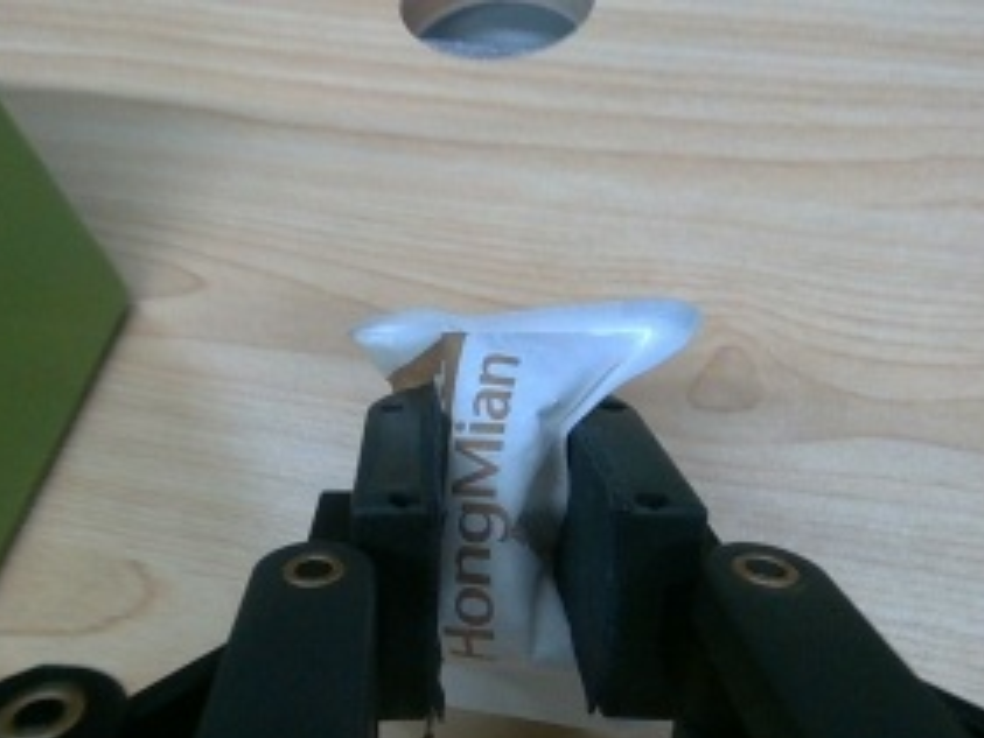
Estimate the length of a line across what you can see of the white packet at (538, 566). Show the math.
Actual span ≈ 4.9 cm
Opposite edges: (526, 313), (546, 719)
Span in pixels = √((546 - 526)² + (719 - 313)²) = 406 px
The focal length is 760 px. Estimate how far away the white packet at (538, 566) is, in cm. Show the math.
Distance from the camera = focal length × actual span / span in pixels = 760 × 4.9 / 406 = 9.2 cm
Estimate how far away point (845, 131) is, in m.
0.16
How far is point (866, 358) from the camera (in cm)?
13.6
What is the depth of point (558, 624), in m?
0.09
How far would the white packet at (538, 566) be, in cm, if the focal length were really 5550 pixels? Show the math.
Distance from the camera = focal length × actual span / span in pixels = 5550 × 4.9 / 406 = 67.0 cm
